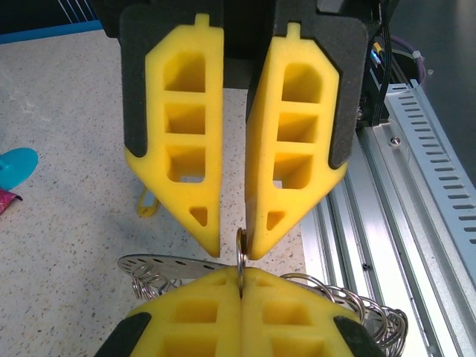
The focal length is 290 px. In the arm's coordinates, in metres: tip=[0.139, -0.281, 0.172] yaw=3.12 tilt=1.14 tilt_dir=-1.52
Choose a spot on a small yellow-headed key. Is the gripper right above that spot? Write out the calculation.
Small yellow-headed key: at (146, 203)
Going straight down, the gripper lands at: (272, 351)
Gap right in the picture ≈ -0.127 m
Gap up in the picture ≈ 0.138 m
Picture right, in the arm's axes = (cos(yaw), sin(yaw)) = (cos(3.12), sin(3.12)) = (-1.000, 0.022)
Picture up, in the arm's axes = (-sin(yaw), cos(yaw)) = (-0.022, -1.000)
Move = gap right · picture right + gap up · picture up = -0.127 · (-1.000, 0.022) + 0.138 · (-0.022, -1.000) = (0.124, -0.141) m
New position = tip + move = (0.139, -0.281) + (0.124, -0.141) = (0.263, -0.422) m
Length of the move = √(0.124² + (-0.141)²) = 0.188 m
Lined up (within 0.02 m)? 0.188 ≥ 0.02, so no
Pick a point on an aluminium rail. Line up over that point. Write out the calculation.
Aluminium rail: at (416, 186)
Going straight down, the gripper lands at: (272, 351)
Gap right in the picture ≈ 0.148 m
Gap up in the picture ≈ 0.137 m
Picture right, in the arm's axes = (cos(yaw), sin(yaw)) = (cos(3.12), sin(3.12)) = (-1.000, 0.022)
Picture up, in the arm's axes = (-sin(yaw), cos(yaw)) = (-0.022, -1.000)
Move = gap right · picture right + gap up · picture up = 0.148 · (-1.000, 0.022) + 0.137 · (-0.022, -1.000) = (-0.151, -0.134) m
New position = tip + move = (0.139, -0.281) + (-0.151, -0.134) = (-0.012, -0.415) m
Length of the move = √((-0.151)² + (-0.134)²) = 0.202 m
Already lined up (within 0.02 m)? 0.202 ≥ 0.02, so no
